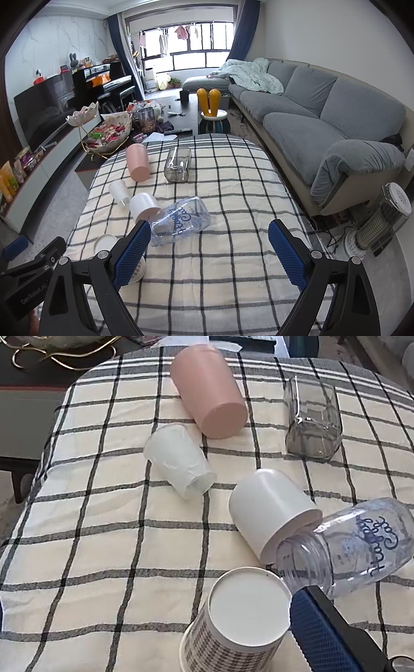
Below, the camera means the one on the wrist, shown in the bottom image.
The spot at pixel <77, 434> vs the small white cup near <180, 460>: how much deeper into the scene is the first?
(A) 5.0 inches
(B) 9.3 inches
(C) 2.7 inches
(D) 1.4 inches
C
The pink cup near <208, 391> vs the checked paper cup near <233, 641>: how much deeper into the scene is the first?
(A) 14.5 inches
(B) 8.1 inches
B
The spot at pixel <380, 402> vs the spot at pixel <196, 359>: how much deeper into the scene is the first?
(A) 2.5 inches
(B) 4.3 inches
B
The spot at pixel <33, 644> vs the spot at pixel <333, 661>: how much deeper into the scene is the first?
(A) 3.6 inches
(B) 6.6 inches
B
